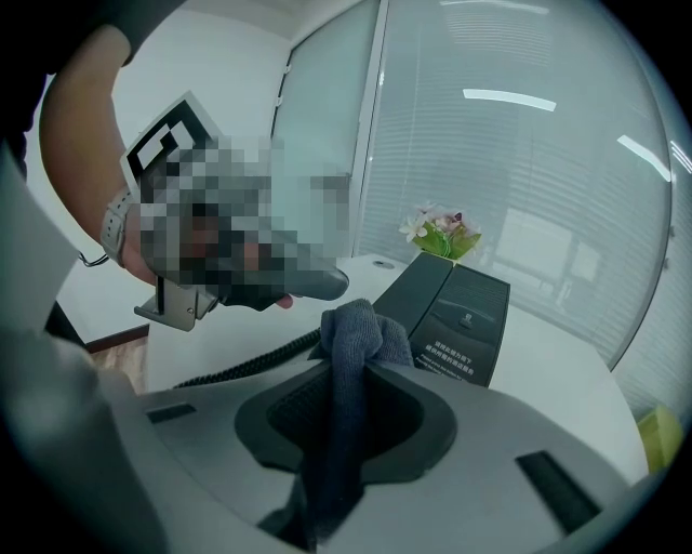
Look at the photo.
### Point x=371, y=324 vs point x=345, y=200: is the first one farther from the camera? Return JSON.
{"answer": false}

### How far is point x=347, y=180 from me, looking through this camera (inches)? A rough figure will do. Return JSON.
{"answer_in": 23}

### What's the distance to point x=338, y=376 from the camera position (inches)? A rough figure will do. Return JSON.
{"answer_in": 3}

